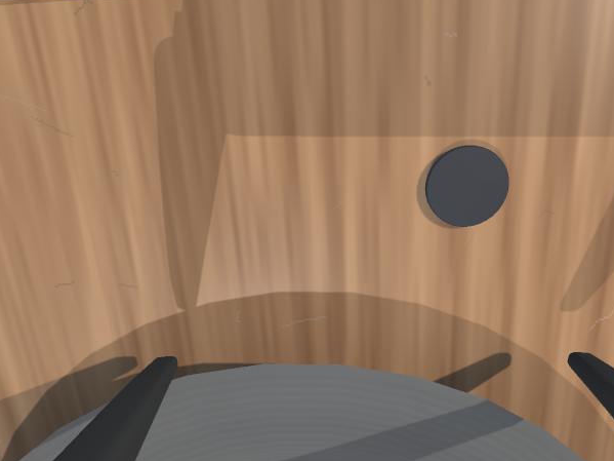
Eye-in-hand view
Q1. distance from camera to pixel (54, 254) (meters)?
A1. around 0.126 m

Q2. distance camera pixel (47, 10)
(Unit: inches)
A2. around 4.2 in

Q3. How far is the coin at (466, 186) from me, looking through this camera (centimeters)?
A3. around 11.4 cm

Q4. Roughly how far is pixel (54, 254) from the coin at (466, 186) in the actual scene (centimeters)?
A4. around 11.6 cm

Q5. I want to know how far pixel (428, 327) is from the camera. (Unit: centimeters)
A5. around 12.9 cm

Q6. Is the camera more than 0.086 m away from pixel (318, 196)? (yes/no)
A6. yes

